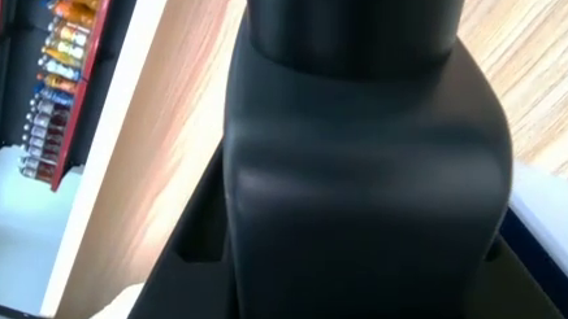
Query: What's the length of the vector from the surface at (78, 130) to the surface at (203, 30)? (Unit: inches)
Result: 75.1 in
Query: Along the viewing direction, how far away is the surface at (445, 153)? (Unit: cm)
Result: 5.5 cm
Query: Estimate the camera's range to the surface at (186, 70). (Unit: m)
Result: 0.434 m
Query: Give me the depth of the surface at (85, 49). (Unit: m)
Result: 1.853 m
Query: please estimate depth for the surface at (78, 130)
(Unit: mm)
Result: 2081 mm
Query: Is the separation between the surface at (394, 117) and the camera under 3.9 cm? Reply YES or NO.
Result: NO
